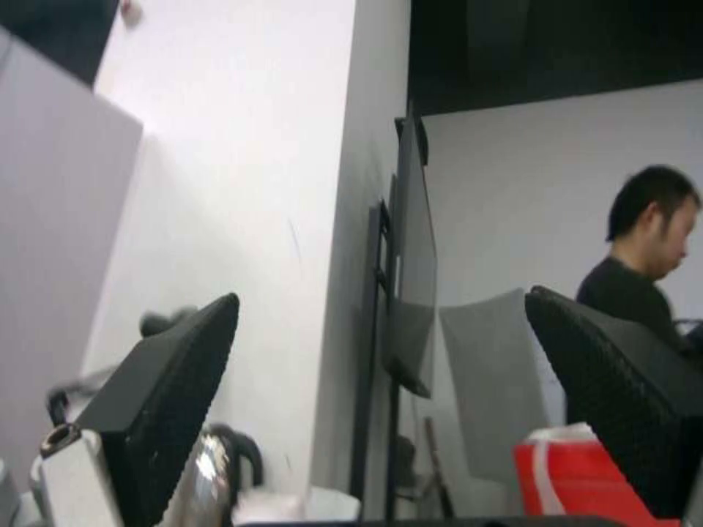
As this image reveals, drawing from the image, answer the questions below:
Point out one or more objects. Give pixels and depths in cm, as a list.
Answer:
- takeout bag [579,476]: 31.0 cm

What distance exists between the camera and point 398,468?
5.943 ft

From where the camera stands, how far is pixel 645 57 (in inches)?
121.48

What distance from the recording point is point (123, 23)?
1.68 metres

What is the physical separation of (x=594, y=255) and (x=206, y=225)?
115.35 inches

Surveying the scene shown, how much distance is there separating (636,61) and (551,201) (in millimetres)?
1213

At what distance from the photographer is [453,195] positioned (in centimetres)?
336.6

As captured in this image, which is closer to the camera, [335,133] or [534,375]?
[335,133]

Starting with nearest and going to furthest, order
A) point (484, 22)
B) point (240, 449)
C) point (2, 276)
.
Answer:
point (240, 449) < point (2, 276) < point (484, 22)

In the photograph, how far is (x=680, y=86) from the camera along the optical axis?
9.615 ft

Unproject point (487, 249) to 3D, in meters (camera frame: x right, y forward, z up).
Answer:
(1.198, 3.155, 0.108)

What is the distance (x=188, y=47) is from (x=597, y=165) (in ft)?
10.58

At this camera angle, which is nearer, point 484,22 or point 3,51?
point 3,51

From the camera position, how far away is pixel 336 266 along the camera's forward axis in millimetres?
1077

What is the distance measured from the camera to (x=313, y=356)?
0.97 metres

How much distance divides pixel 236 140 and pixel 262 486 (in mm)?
854

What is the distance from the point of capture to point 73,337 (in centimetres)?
117.0

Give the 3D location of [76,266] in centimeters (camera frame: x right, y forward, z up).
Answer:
(-93.6, 118.9, -0.1)
